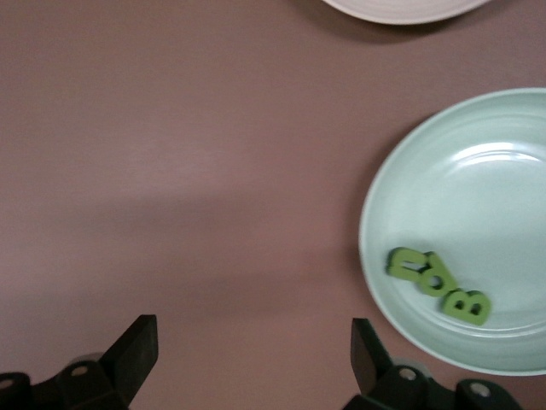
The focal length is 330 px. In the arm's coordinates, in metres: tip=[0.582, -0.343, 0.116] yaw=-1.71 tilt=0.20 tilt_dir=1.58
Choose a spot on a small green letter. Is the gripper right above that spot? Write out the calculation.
Small green letter: pixel (469, 307)
Spot straight below the gripper: (291, 264)
Gap right in the image ≈ 0.138 m
Gap up in the image ≈ -0.024 m
Image right, in the arm's axes = (cos(yaw), sin(yaw)) = (cos(-1.71), sin(-1.71)) = (-0.139, -0.990)
Image up, in the arm's axes = (-sin(yaw), cos(yaw)) = (0.990, -0.139)
Move = gap right × image right + gap up × image up = 0.138 × (-0.139, -0.990) + (-0.024) × (0.990, -0.139) = (-0.043, -0.133) m
Goal = tip + move = (0.582, -0.343) + (-0.043, -0.133) = (0.539, -0.476) m
Distance to move = √((-0.043)² + (-0.133)²) = 0.140 m
Lined up (within 0.02 m)? 0.140 ≥ 0.02, so no
